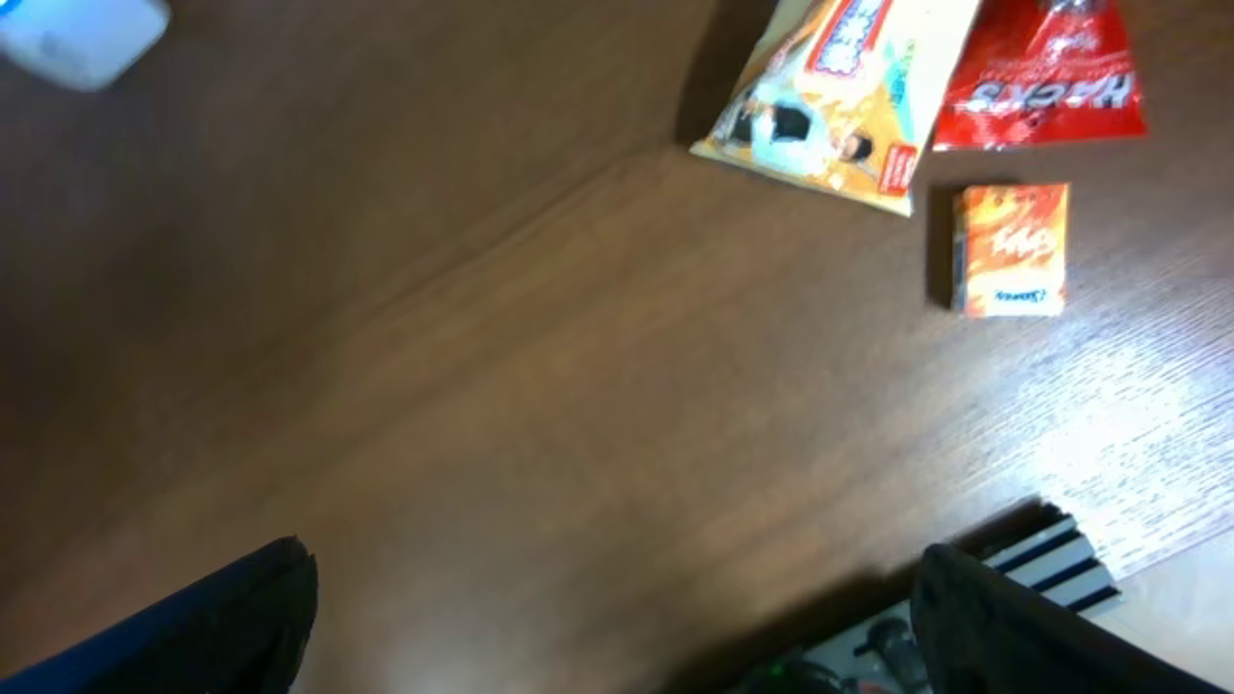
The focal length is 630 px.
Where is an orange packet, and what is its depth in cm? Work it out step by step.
Pixel: (1009, 214)
Opposite edges: (1009, 314), (1013, 185)
Apparent size = √((1013 − 1009)² + (314 − 185)²) = 129 px
Real size ≈ 7.4 cm
Distance = focal length × real size / apparent size = 630 × 7.4 / 129 = 36.1 cm
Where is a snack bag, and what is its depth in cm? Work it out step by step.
Pixel: (824, 124)
Opposite edges: (755, 50), (938, 110)
Apparent size = √((938 − 755)² + (110 − 50)²) = 193 px
Real size ≈ 10.9 cm
Distance = focal length × real size / apparent size = 630 × 10.9 / 193 = 35.6 cm
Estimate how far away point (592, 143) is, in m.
0.413
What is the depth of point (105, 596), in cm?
49.1
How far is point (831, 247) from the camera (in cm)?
39.4
